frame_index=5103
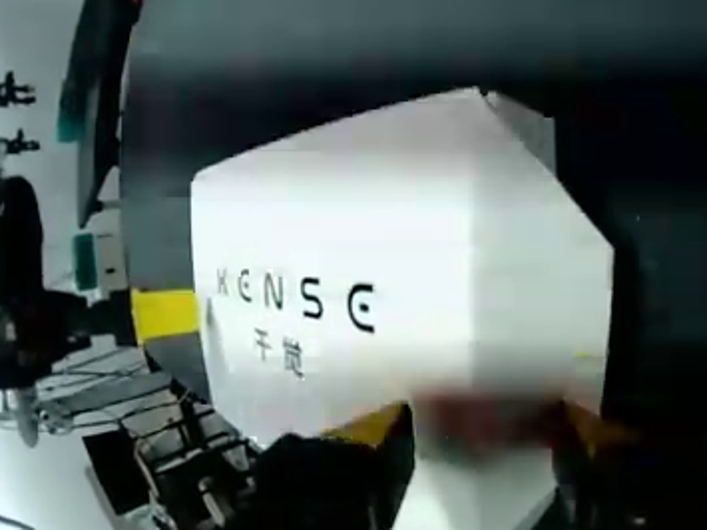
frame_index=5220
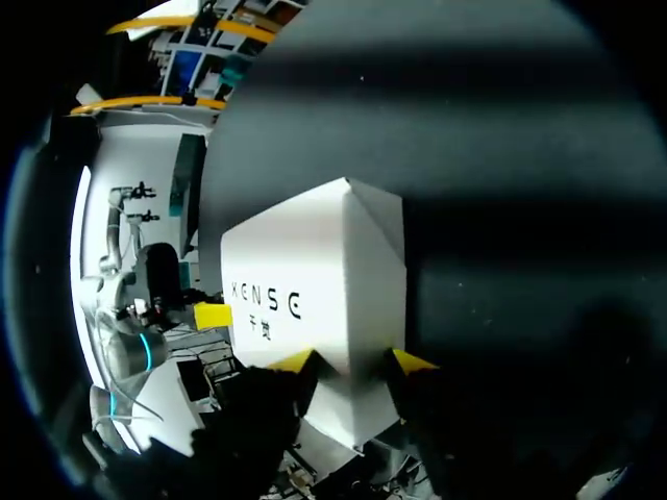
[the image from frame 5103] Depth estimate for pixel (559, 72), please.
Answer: 11 cm
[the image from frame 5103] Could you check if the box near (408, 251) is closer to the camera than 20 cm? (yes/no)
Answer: yes
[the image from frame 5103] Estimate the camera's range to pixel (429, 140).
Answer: 11 cm
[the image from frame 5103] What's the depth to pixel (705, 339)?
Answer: 9 cm
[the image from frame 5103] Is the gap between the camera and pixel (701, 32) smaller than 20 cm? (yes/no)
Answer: yes
